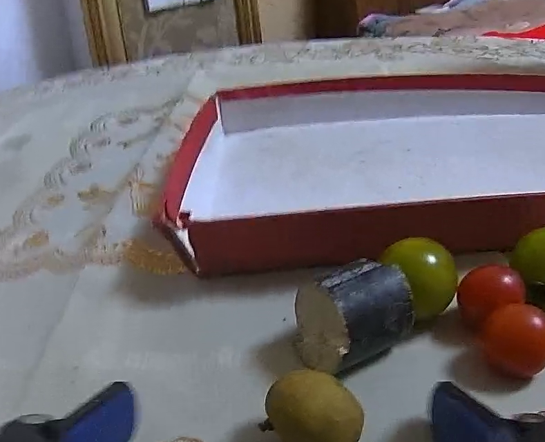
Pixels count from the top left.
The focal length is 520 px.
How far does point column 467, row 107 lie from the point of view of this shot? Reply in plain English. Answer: About 38.7 centimetres from the camera.
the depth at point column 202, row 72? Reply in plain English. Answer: Point column 202, row 72 sits about 57.3 centimetres away.
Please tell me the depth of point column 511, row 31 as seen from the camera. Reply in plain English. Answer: Somewhere near 121.0 centimetres.
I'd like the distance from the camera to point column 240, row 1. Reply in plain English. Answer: Depth: 111.3 centimetres.
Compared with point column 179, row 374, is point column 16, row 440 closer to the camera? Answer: Yes
